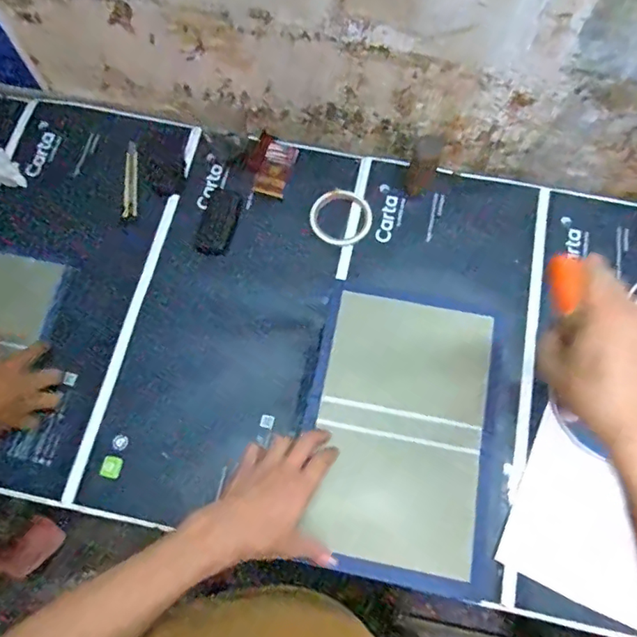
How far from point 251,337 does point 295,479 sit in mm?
328

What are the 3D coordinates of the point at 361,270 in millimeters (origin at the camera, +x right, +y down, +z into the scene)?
(67, -75, 803)

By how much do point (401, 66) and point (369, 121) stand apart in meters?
0.126

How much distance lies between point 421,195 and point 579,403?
56.1 cm

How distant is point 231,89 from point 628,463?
751 mm

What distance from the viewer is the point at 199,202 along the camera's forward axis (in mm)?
844

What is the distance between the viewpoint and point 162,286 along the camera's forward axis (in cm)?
79.5

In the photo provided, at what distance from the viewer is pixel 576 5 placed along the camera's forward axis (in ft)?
1.891

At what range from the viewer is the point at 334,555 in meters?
0.527

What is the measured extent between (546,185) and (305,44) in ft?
1.447

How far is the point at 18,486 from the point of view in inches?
27.23

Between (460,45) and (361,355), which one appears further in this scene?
(460,45)

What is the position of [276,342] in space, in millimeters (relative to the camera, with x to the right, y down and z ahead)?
(-66, 37, 802)

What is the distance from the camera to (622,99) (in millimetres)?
663

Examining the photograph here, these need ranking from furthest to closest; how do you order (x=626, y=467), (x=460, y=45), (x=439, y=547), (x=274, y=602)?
1. (x=460, y=45)
2. (x=439, y=547)
3. (x=274, y=602)
4. (x=626, y=467)

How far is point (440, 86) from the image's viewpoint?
72.2 cm

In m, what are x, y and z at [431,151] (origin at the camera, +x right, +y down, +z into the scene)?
(0.181, -0.269, 0.831)

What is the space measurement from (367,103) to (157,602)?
703mm

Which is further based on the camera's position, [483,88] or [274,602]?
[483,88]

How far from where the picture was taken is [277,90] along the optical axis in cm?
80.5

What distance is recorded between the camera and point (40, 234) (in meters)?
0.856

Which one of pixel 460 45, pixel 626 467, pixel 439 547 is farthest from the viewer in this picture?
pixel 460 45

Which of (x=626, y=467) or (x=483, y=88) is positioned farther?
(x=483, y=88)
